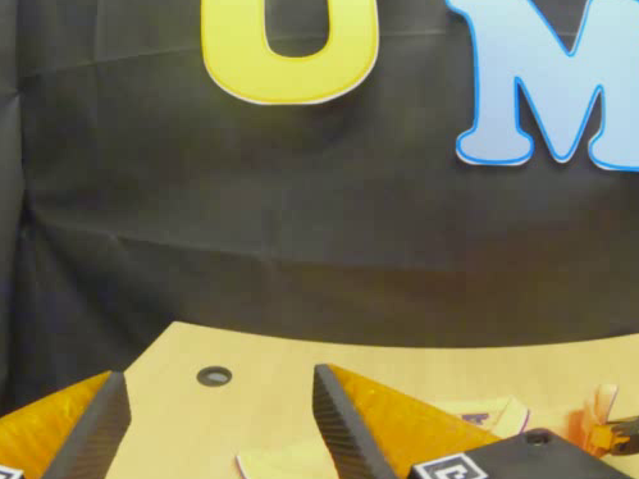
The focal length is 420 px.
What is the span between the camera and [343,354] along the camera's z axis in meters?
0.721

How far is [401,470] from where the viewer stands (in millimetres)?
89

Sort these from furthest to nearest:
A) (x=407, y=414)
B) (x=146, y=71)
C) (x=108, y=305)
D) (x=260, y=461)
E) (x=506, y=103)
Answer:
(x=108, y=305) → (x=146, y=71) → (x=506, y=103) → (x=260, y=461) → (x=407, y=414)

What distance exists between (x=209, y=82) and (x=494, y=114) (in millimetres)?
510

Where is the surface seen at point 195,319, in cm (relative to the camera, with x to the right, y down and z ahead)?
(-23.8, 18.6, 77.5)

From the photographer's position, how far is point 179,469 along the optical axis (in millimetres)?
438

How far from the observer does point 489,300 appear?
0.692 meters

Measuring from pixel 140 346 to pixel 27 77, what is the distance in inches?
32.71

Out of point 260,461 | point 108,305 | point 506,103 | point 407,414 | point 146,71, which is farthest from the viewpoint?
point 108,305

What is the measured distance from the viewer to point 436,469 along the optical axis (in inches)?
3.23

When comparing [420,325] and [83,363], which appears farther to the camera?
[83,363]

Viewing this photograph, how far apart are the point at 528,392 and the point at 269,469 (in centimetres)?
43.3

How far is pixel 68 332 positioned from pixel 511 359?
1.000m

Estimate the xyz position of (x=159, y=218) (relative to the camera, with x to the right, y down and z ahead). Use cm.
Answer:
(-30.4, -4.2, 73.9)

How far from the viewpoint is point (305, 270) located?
707 mm

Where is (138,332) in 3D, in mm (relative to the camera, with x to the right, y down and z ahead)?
(-383, 244, 820)

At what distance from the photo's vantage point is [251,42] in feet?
2.146

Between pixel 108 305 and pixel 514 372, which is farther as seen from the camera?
pixel 108 305

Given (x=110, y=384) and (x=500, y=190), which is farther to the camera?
(x=500, y=190)

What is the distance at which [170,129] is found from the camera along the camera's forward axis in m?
0.708

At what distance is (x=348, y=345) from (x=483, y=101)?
532mm

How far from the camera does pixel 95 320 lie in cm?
84.4

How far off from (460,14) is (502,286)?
20.75 inches
